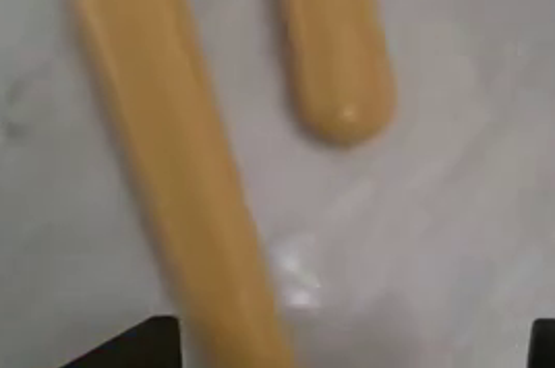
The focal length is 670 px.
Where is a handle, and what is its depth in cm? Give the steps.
Location: (141, 36)
Edge pixels: (148, 218), (238, 187)
Size in the image = √((238 − 148)² + (218 − 187)²) = 95 px
Actual size ≈ 1.7 cm
Depth = focal length × actual size / size in the image = 670 × 1.7 / 95 = 12.0 cm
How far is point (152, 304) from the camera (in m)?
0.13
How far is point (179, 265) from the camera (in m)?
0.12
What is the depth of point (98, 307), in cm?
12.3
